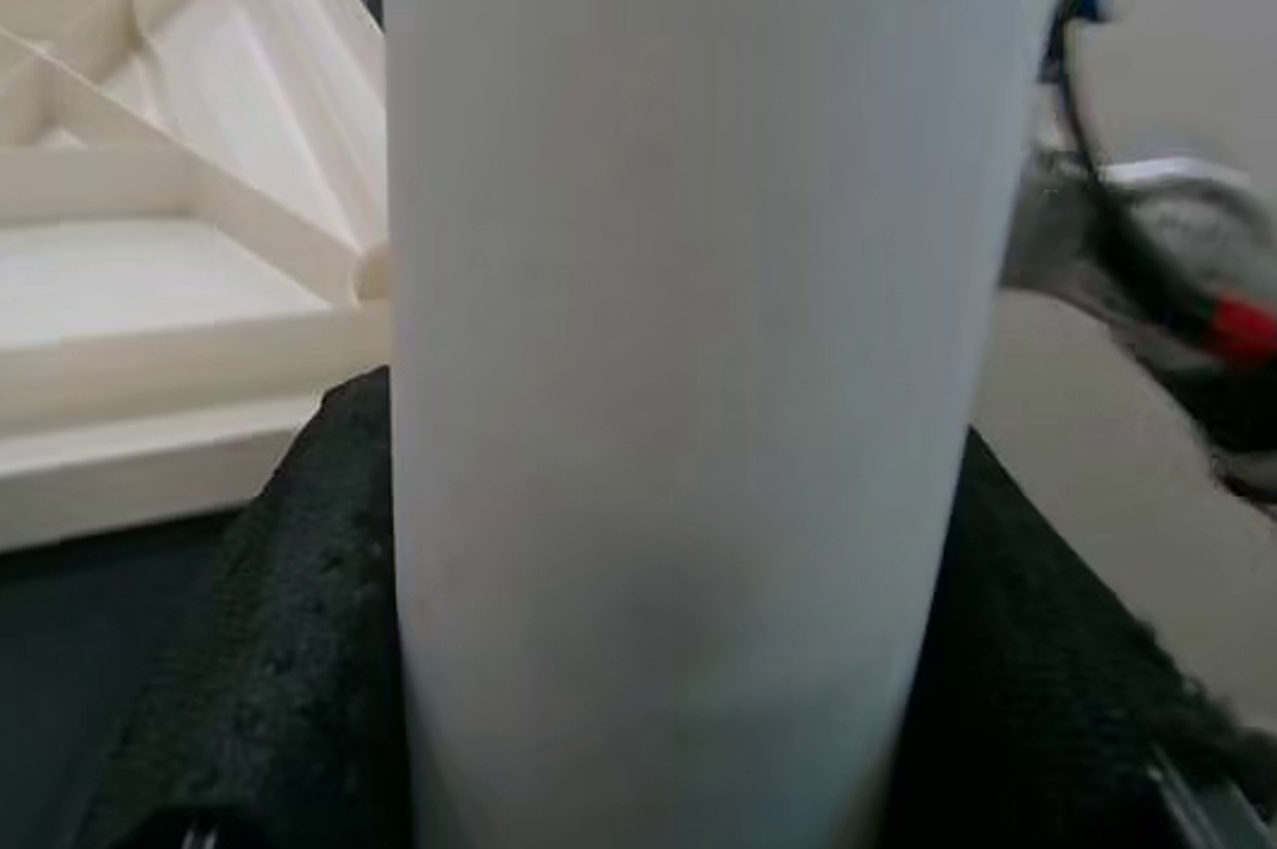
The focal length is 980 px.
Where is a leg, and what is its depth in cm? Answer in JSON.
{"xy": [692, 329], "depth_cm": 5.3}
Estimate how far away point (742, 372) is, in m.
0.053
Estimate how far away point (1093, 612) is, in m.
0.060
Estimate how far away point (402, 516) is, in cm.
6.3
